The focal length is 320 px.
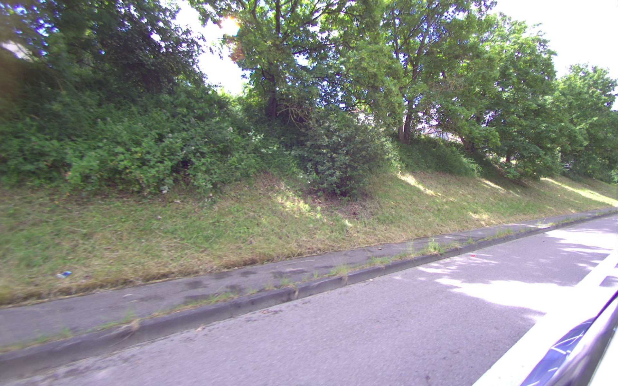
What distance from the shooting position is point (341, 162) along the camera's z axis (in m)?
10.1

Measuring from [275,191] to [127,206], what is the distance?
4031 mm

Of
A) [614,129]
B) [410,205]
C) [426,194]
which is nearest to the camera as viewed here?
[410,205]

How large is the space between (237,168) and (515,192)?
2052cm

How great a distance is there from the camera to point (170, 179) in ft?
25.6

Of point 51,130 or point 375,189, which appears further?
point 375,189

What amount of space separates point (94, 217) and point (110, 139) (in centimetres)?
207

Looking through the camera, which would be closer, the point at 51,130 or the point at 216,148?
the point at 51,130

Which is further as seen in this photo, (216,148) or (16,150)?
(216,148)

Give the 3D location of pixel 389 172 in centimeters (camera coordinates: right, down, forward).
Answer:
(405, -78, 1531)

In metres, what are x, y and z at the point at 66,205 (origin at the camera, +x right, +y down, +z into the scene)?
(-4.40, 0.29, 5.90)

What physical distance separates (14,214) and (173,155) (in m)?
2.94

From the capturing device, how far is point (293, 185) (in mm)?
10234

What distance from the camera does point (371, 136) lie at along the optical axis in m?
11.1

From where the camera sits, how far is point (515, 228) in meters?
10.4

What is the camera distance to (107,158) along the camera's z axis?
653 cm

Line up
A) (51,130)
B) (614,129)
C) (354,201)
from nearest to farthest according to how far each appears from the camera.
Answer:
(51,130)
(354,201)
(614,129)

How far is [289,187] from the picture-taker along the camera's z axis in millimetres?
9885

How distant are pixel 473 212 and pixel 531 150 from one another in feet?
42.5

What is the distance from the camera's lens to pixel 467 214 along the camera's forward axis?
503 inches

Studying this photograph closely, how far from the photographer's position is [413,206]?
12.0 meters

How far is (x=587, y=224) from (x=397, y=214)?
1046 cm

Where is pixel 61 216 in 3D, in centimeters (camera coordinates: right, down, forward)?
(-426, 47, 559)
